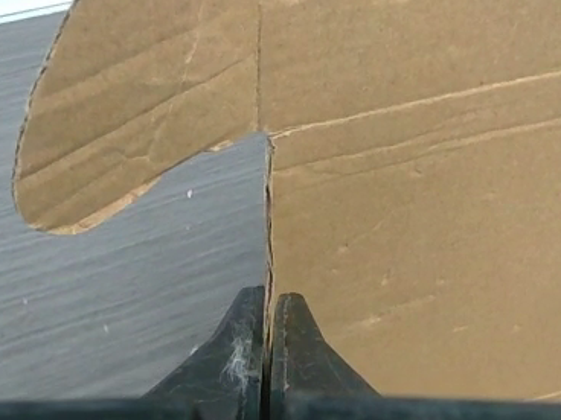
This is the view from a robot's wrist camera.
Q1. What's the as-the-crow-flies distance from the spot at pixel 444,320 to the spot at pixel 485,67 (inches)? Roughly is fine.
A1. 4

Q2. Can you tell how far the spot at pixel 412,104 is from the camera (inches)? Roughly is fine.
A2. 6

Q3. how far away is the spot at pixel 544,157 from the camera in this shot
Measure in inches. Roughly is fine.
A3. 7

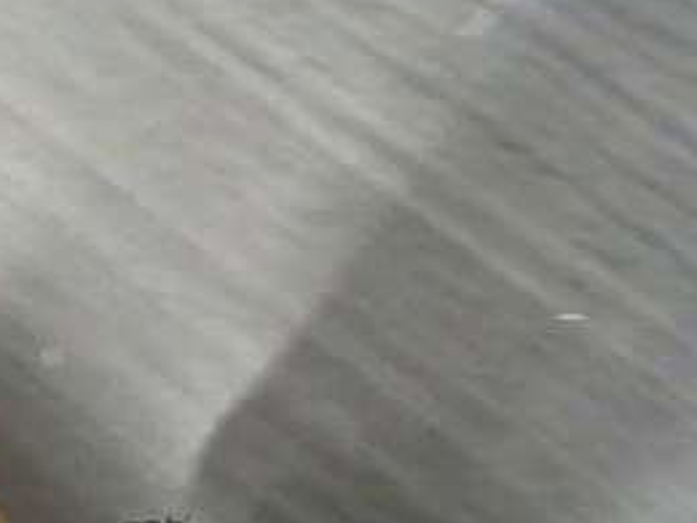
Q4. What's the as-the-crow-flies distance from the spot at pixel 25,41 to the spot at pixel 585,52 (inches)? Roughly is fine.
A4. 3

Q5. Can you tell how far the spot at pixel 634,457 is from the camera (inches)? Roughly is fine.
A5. 6

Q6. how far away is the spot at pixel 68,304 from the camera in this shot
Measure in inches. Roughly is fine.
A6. 6

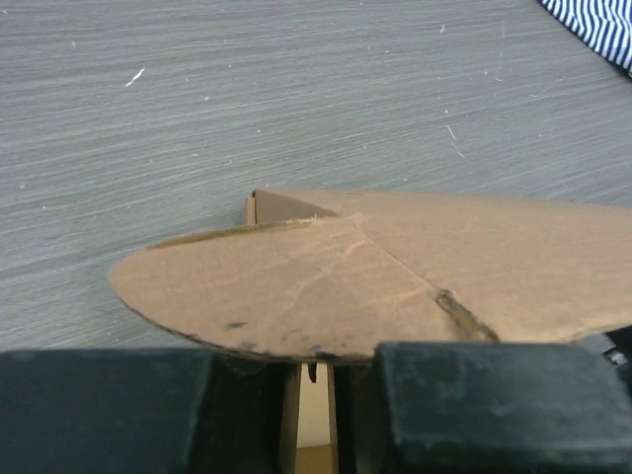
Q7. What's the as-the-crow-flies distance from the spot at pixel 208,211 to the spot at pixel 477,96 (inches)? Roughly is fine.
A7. 13

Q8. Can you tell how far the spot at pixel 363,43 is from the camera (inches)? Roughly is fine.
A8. 16

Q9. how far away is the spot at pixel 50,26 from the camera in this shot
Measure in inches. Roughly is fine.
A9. 13

